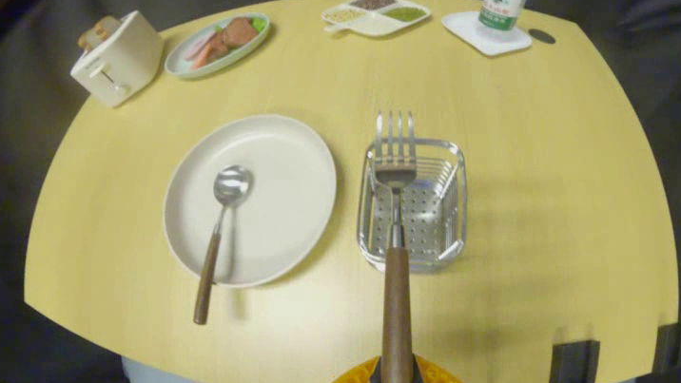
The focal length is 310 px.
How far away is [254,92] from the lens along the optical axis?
1.418 feet

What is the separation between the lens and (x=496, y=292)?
0.838ft

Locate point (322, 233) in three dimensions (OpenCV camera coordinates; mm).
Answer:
(-18, 47, 311)

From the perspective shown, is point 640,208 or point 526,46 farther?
point 526,46

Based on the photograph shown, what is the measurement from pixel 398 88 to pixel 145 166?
1.255 feet

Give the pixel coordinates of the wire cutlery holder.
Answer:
(443, 218)

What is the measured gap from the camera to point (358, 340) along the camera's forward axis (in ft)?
0.839

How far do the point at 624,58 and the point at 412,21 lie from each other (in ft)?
1.954

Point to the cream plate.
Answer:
(281, 175)

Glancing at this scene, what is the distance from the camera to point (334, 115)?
38.4 cm

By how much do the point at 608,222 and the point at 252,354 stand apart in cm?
43.5

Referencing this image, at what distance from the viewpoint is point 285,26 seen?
52.7 centimetres

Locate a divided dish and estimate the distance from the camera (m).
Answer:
(376,14), 0.481 m

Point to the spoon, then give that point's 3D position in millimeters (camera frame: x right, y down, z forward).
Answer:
(220,233), at (-125, 44, 303)

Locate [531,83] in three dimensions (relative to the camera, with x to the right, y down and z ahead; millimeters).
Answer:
(268, -203, 380)

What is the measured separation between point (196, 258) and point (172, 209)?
7.6 centimetres

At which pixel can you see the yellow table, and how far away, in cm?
(547,203), 29.0 cm

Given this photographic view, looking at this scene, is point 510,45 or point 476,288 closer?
point 476,288

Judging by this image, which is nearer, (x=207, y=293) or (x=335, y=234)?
(x=207, y=293)

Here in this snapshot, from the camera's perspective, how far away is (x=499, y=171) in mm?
316

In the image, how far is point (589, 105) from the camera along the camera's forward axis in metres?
0.353

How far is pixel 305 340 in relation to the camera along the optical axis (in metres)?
0.263

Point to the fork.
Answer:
[396,272]
